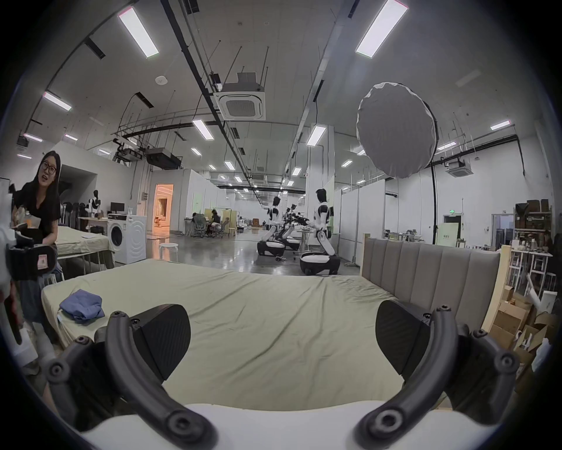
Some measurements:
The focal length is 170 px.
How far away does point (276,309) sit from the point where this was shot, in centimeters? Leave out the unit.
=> 72.4
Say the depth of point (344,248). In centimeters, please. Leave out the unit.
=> 424.8
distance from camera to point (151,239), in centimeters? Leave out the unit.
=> 491.7
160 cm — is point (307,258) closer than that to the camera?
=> no
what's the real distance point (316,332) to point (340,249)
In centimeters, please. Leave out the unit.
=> 425.0
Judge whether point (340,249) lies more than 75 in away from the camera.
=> yes
